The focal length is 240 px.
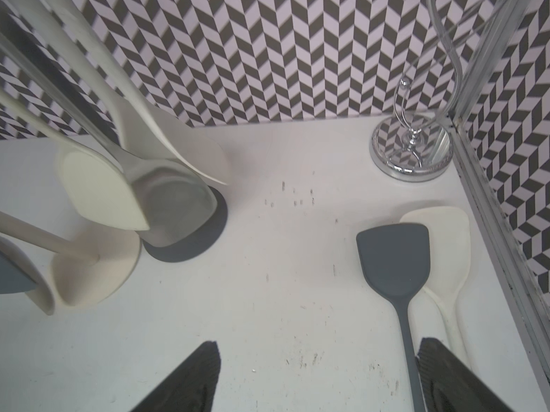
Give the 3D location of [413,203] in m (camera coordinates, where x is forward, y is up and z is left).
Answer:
(0.361, 0.003, -0.226)

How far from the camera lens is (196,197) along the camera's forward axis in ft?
1.118

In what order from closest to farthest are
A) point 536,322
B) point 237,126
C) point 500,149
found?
point 536,322
point 500,149
point 237,126

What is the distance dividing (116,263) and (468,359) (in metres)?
0.495

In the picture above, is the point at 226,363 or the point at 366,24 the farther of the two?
the point at 366,24

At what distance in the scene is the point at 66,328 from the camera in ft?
1.150

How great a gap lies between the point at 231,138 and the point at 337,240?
0.990 feet

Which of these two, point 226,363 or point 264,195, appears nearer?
point 226,363

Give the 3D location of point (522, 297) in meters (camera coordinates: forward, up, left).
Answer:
(0.288, -0.119, -0.344)

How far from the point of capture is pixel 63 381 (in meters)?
0.317

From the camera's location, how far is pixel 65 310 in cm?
36.5

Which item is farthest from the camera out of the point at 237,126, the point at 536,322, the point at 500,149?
the point at 237,126

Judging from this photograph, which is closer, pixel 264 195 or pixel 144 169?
pixel 144 169

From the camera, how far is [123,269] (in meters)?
0.382

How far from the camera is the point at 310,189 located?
1.333 feet

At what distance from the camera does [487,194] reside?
0.376 m

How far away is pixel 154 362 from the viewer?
0.309 m

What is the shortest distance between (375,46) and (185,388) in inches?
19.02

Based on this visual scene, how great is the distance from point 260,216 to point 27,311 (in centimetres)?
35.3

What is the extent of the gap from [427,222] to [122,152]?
40.0cm

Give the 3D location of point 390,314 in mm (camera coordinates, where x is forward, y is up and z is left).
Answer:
(286, -131, -150)

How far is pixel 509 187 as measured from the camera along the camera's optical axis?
348mm

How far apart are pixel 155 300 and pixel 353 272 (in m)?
0.284
